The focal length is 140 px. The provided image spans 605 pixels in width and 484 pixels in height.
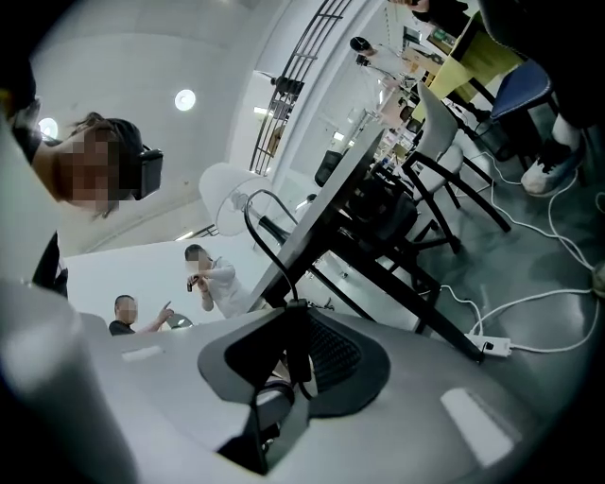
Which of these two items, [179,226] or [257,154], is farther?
[179,226]

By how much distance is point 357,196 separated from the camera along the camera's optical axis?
113.2 centimetres

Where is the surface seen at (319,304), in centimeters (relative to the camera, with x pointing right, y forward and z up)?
(26.5, 183.0, -89.1)

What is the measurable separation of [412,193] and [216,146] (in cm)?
540.3

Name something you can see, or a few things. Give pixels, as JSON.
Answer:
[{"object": "black cord", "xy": [264, 247]}, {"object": "white power strip", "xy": [487, 346]}]

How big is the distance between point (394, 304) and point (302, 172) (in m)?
3.752

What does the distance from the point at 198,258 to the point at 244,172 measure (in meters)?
1.048

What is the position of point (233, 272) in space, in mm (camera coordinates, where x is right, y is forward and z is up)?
(-534, 1059, -266)

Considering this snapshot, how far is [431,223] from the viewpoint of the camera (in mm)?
907

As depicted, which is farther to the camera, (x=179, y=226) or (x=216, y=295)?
(x=179, y=226)

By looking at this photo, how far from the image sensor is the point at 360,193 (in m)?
1.106

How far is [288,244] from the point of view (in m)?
0.182

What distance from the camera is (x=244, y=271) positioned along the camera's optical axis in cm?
218.7

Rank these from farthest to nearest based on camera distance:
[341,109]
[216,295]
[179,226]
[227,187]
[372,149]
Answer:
[179,226]
[341,109]
[216,295]
[227,187]
[372,149]

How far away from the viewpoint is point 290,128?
265.8 centimetres

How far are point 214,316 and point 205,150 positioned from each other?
4.823m

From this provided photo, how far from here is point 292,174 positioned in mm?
3275

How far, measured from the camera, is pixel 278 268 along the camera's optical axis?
19.9cm
